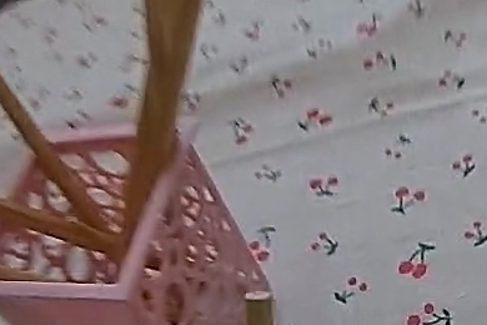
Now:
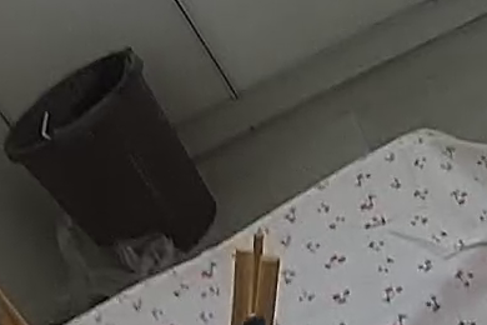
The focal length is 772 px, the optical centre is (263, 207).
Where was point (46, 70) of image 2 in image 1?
out of view
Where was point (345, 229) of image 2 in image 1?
out of view
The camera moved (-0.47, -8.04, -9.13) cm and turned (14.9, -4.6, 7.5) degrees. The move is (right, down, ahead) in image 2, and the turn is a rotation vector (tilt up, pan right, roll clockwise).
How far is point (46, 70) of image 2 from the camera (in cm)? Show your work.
Same point in image 1: out of view, so can't triangulate
Depth by eye ≈ 134.9 cm
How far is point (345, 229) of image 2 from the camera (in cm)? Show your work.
Same point in image 1: out of view, so can't triangulate
Depth by eye ≈ 63.6 cm
